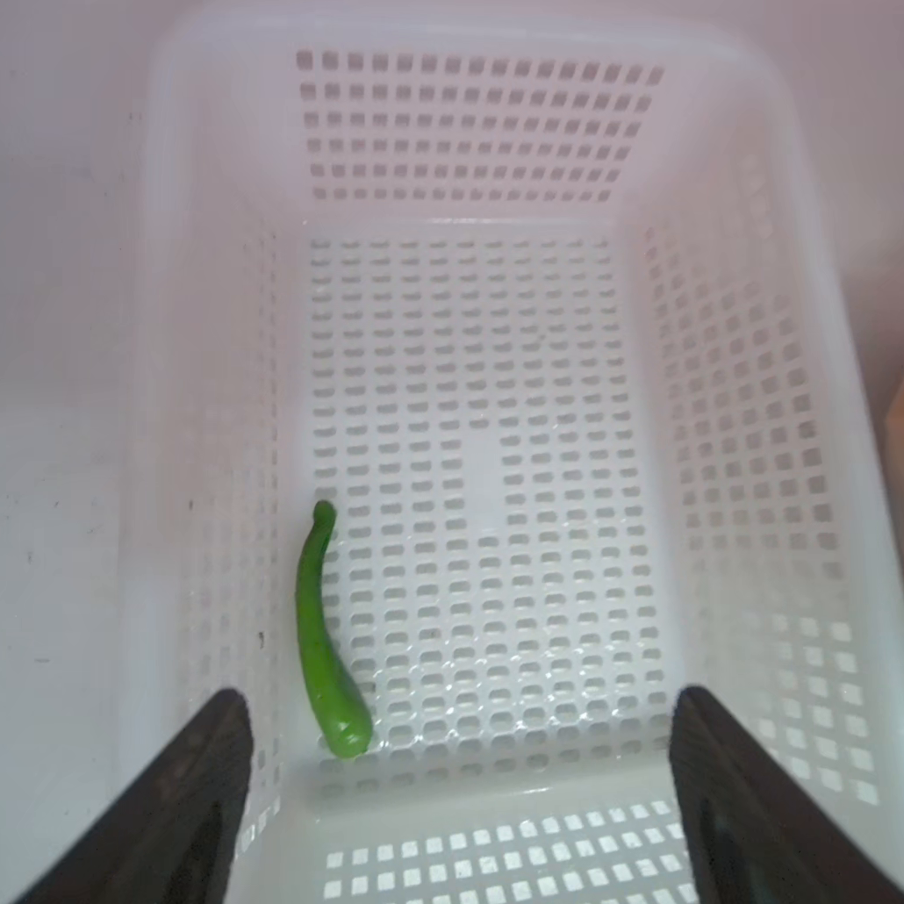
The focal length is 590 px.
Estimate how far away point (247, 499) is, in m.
0.247
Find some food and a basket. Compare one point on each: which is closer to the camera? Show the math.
Food: at (335, 698), depth ≈ 25.4 cm
Basket: at (493, 321), depth ≈ 32.6 cm
Comparison: 25.4 < 32.6
Closer: food
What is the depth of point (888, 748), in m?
0.207
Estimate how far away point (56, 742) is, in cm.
25.6
